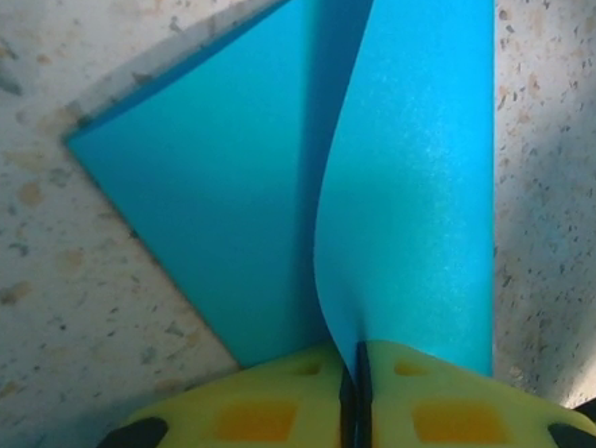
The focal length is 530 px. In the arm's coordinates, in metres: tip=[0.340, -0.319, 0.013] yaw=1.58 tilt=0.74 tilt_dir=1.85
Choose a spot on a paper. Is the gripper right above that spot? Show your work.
Paper: at (417, 118)
Where the gripper would land: (348, 358)
Error right in the image ≈ 0.010 m
Error up in the image ≈ 0.043 m
Image right, in the arm's axes = (cos(yaw), sin(yaw)) = (cos(1.58), sin(1.58)) = (-0.009, 1.000)
Image up, in the arm's axes = (-sin(yaw), cos(yaw)) = (-1.000, -0.009)
Move = error right × image right + error up × image up = 0.010 × (-0.009, 1.000) + 0.043 × (-1.000, -0.009) = (-0.043, 0.010) m
Target = tip + move = (0.340, -0.319) + (-0.043, 0.010) = (0.297, -0.309) m
Length of the move = √((-0.043)² + 0.010²) = 0.044 m
Lined up (within 0.02 m)? 0.044 ≥ 0.02, so no
